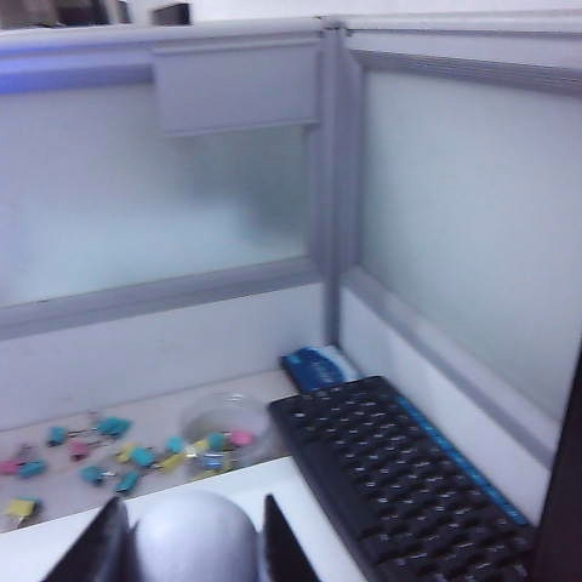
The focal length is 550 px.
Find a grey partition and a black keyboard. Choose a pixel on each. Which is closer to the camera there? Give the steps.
Grey partition: at (97, 206), depth: about 62.6 cm
Black keyboard: at (400, 473), depth: about 49.2 cm
Compare the depths: 49.2 < 62.6
Answer: black keyboard
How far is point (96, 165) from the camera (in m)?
0.61
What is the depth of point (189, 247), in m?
0.68
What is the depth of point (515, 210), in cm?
42.4
